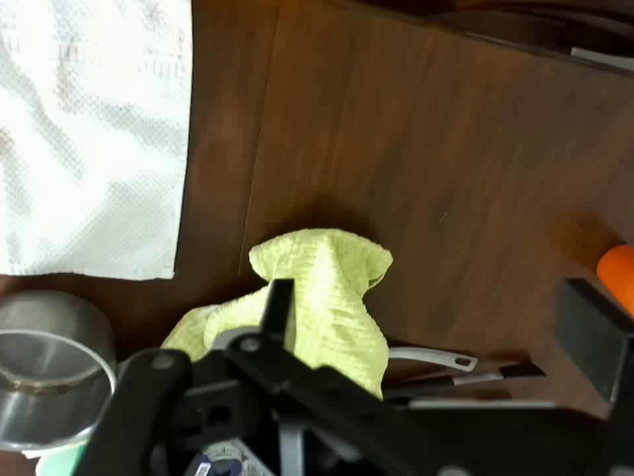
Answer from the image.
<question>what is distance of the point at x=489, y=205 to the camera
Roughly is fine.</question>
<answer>Roughly 0.56m</answer>
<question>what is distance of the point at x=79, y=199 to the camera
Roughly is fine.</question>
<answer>Roughly 0.45m</answer>
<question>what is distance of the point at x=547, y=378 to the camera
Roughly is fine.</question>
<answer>Roughly 0.76m</answer>
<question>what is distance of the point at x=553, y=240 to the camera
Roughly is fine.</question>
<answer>Roughly 0.61m</answer>
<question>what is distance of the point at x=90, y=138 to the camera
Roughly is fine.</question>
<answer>Roughly 0.43m</answer>
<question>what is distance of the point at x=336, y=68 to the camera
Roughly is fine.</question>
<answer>Roughly 0.44m</answer>
